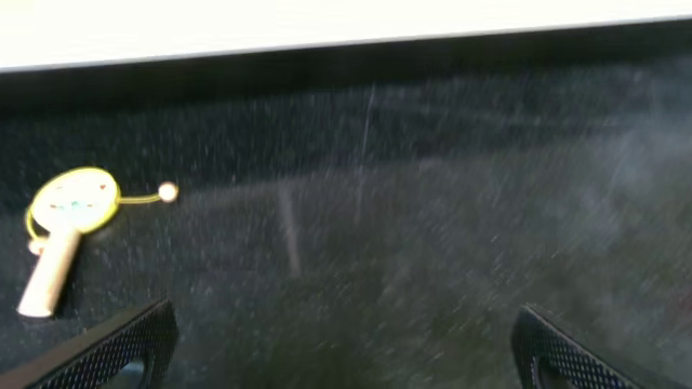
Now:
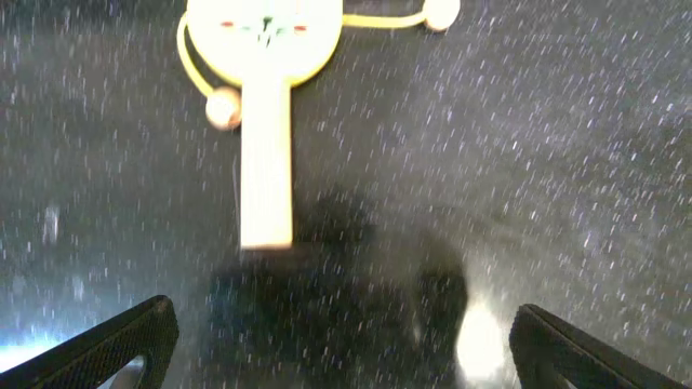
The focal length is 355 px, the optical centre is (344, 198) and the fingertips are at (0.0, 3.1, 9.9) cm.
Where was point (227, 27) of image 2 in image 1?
[53, 208]
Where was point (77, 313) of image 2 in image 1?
out of view
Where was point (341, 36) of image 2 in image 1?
[119, 208]
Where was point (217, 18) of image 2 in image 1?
[48, 203]
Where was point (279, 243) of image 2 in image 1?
[44, 314]
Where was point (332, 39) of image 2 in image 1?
[107, 210]
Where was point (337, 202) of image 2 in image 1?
[95, 292]
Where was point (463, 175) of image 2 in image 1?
[171, 272]
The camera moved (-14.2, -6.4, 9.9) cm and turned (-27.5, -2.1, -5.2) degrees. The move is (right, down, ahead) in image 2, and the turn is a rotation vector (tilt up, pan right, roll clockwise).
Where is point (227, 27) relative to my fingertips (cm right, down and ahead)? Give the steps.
Same point in image 1: (53, 208)
Lens distortion: small
Corrected for the turn = (53, 208) rotated by (27.5, 2.1, 5.2) degrees = (47, -2)
Shift in x = 47 - 227 = -180 px
Pixels from centre = 47 - 344 = -297 px
Depth = (focal length × move right - pixels from centre × move ahead) / shift = (355 × (-14.2) - (-297) × 9.9) / (-180) = (-5041 - (-2940.3)) / (-180) = -2100.7 / (-180) = 11.7 cm
Right of the camera = (x - centre x) × depth / focal length = (227 - 344) × 11.7 / 355 = -3.9 cm
Down from the camera = (y - centre y) × depth / focal length = (27 - 198) × 11.7 / 355 = -5.6 cm
From the fingertips = (right, down, depth) - fingertips = (-3.9, -5.6, 11.7) - (0.0, 3.1, 9.9) = (-3.9, -8.7, 1.8) cm
If I closed now, would that point be between the fingertips? no
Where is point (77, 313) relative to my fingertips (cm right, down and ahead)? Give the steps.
Same point in image 1: out of view, so can't triangulate
Depth ≈ 11.3 cm
Right of the camera = (x - centre x) × depth / focal length = (77 - 344) × 11.3 / 355 = -8.5 cm
Down from the camera = (y - centre y) × depth / focal length = (313 - 198) × 11.3 / 355 = 3.7 cm
From the fingertips = (right, down, depth) - fingertips = (-8.5, 3.7, 11.3) - (0.0, 3.1, 9.9) = (-8.5, 0.6, 1.4) cm
If I closed now, would that point be between the fingertips? no
